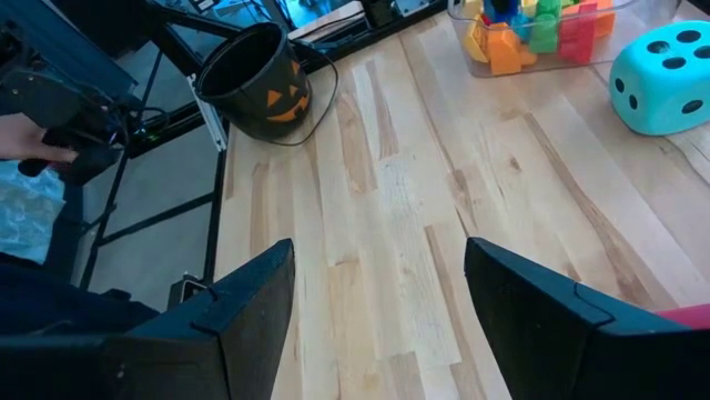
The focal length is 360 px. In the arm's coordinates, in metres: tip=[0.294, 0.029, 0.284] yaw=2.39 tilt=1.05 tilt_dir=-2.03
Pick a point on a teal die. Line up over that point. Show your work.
Teal die: pixel (659, 78)
Going straight down, the gripper lands at: (509, 388)
Gap right in the image ≈ 0.200 m
Gap up in the image ≈ 0.239 m
Image right, in the arm's axes = (cos(yaw), sin(yaw)) = (cos(2.39), sin(2.39)) = (-0.731, 0.683)
Image up, in the arm's axes = (-sin(yaw), cos(yaw)) = (-0.683, -0.731)
Move = gap right × image right + gap up × image up = 0.200 × (-0.731, 0.683) + 0.239 × (-0.683, -0.731) = (-0.309, -0.038) m
New position = tip + move = (0.294, 0.029) + (-0.309, -0.038) = (-0.015, -0.009) m
Distance to move = √((-0.309)² + (-0.038)²) = 0.311 m
Lined up to begin with (within 0.02 m)? 0.311 ≥ 0.02, so no
